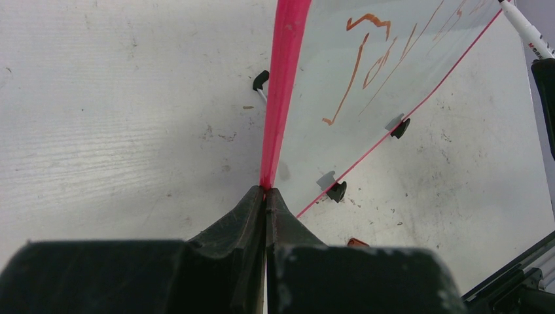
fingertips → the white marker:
0.250 m.
